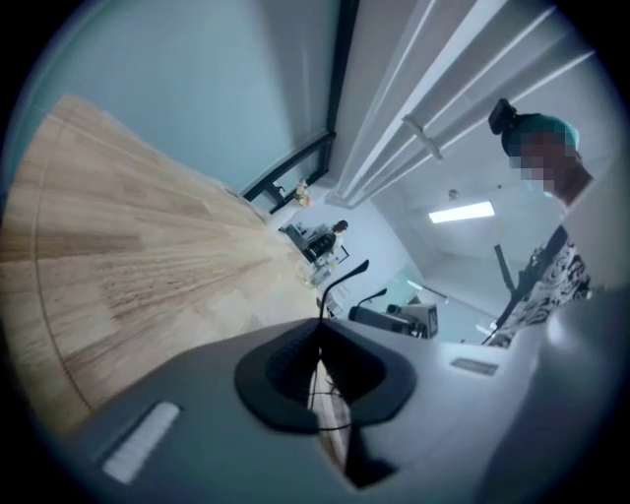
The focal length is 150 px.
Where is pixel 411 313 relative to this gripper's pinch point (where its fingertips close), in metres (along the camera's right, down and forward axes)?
(0.172, 0.075, 0.128)

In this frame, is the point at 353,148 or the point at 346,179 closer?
the point at 353,148

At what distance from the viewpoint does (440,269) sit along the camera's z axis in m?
3.629

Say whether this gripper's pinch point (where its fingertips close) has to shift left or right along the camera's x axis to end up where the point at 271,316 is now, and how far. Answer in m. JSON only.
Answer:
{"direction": "left", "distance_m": 0.105}

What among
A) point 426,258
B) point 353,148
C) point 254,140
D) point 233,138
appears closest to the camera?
point 233,138

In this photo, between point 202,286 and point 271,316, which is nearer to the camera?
point 202,286

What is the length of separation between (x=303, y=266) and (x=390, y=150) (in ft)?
4.675

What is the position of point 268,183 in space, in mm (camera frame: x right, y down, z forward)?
(-519, -673, 1481)

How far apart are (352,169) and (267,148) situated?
1541 mm

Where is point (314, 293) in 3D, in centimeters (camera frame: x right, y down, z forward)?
(-1.1, 24.7, 74.3)

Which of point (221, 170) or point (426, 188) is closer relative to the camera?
point (221, 170)

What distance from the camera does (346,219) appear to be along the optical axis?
368.2 cm

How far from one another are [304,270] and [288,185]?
1.727 m

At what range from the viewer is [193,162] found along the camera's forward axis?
709 millimetres

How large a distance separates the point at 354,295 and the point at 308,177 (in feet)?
9.753

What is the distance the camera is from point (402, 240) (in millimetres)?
3730

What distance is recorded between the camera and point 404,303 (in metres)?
3.677

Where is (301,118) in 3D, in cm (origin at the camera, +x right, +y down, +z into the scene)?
(-12.9, -110.6, 104.7)

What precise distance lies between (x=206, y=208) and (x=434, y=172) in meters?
3.598

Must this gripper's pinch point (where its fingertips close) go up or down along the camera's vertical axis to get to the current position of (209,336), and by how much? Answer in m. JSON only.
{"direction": "down", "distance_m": 0.058}

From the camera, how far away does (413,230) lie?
375.5cm

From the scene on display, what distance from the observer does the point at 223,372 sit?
0.041m

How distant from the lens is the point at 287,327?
0.312 feet

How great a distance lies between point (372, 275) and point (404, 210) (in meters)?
2.029

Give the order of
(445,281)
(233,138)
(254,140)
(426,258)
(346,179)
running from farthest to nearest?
(426,258) > (445,281) > (346,179) > (254,140) > (233,138)

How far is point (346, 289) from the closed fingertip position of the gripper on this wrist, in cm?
375.7

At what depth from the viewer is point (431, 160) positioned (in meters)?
2.203
